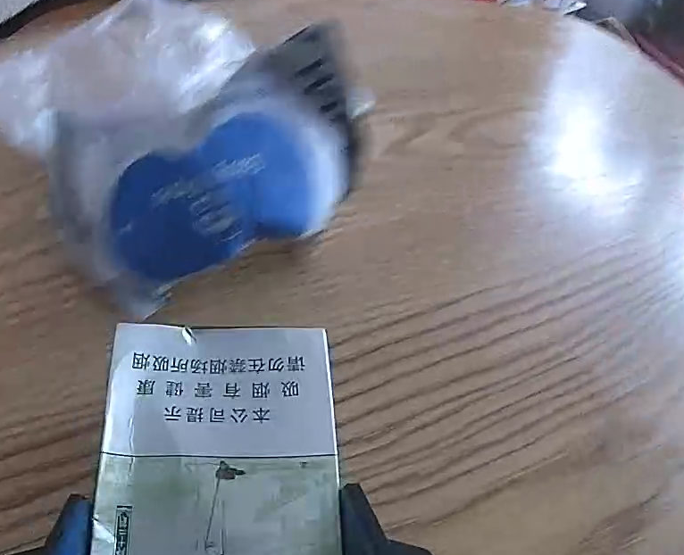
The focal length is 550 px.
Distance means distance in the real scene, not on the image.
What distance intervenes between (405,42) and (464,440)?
0.914 feet

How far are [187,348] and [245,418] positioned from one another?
24mm

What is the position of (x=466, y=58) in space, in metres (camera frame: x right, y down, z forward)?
(0.091, -0.149, 0.349)

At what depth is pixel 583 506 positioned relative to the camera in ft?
0.496

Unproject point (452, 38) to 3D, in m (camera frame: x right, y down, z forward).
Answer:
(0.088, -0.174, 0.370)

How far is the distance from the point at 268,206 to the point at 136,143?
46 mm

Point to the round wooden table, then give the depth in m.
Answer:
[519,412], 0.169 m

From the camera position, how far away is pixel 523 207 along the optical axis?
0.244m

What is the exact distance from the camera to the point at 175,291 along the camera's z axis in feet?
0.570

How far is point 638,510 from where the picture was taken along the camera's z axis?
15.4 centimetres

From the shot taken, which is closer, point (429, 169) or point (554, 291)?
point (554, 291)

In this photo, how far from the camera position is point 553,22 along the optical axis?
47.7 cm

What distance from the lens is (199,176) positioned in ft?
0.487

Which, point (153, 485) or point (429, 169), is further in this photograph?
point (429, 169)

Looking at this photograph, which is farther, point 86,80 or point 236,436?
point 86,80

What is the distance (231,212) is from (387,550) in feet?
0.327

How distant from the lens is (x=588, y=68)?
1.340ft

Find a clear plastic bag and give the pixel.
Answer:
(134, 45)

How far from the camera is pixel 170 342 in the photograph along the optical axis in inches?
5.11
